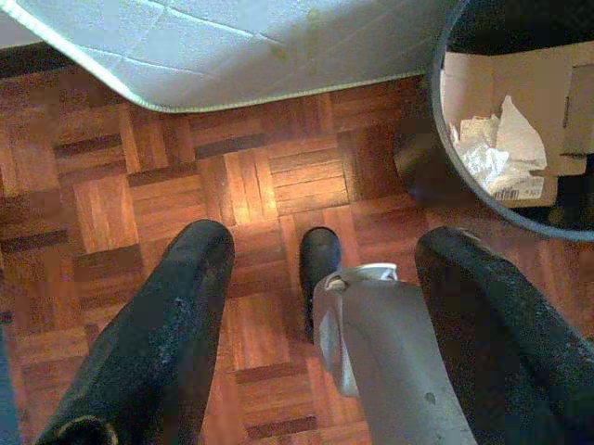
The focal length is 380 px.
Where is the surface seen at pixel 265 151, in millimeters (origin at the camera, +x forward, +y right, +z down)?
(633, -56, -119)

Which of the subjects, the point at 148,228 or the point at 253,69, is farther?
the point at 148,228

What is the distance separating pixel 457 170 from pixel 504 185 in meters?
0.159

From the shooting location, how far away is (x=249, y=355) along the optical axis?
63.8 cm

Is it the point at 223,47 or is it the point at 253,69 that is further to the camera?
the point at 253,69

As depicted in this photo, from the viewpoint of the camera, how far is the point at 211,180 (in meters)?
0.637

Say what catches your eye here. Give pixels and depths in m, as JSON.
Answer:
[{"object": "wood-block floor", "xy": [121, 185], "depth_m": 0.636}]

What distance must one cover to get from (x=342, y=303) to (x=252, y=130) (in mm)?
412

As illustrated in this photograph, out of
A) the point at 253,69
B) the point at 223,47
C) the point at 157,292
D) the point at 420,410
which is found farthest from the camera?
the point at 253,69

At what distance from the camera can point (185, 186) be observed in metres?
0.636

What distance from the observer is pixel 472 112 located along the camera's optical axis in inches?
18.27

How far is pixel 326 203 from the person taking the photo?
0.635m

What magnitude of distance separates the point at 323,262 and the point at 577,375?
0.534 m

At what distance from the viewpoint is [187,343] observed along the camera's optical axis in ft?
0.207

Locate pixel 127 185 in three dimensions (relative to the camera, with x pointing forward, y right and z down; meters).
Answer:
(0.636, -0.290, -0.063)

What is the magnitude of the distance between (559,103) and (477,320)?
1.637ft

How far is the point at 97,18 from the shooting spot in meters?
0.332

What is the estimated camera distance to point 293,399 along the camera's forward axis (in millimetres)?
636
